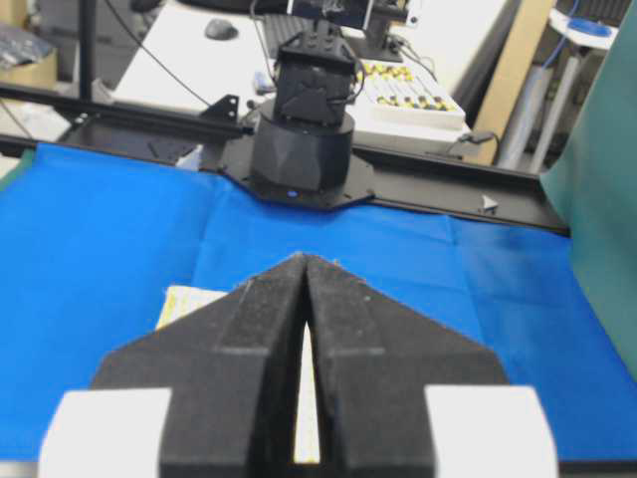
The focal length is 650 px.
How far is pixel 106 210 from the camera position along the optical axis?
1.896ft

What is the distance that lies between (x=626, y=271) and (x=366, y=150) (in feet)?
1.10

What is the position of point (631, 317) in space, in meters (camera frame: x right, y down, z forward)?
(0.262, 0.057, 0.535)

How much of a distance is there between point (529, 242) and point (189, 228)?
0.35 metres

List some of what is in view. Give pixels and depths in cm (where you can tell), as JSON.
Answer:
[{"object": "keyboard", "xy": [413, 95]}, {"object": "green drape", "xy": [597, 199], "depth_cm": 59.6}]

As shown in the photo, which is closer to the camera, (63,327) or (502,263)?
(63,327)

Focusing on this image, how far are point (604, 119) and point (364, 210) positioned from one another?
23.7cm

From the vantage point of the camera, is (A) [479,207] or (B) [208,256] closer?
(B) [208,256]

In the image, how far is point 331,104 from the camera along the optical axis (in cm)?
58.9

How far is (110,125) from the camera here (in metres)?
0.76

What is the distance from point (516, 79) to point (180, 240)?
192.5 centimetres

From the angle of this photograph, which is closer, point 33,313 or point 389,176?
point 33,313

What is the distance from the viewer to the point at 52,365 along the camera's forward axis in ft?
1.37

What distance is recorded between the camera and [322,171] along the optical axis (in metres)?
0.63

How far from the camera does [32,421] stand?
1.246 feet

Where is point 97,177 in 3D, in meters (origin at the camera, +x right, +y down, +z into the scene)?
(-0.209, -0.068, 0.623)

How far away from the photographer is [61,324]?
17.76 inches

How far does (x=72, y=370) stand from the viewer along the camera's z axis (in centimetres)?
41.7
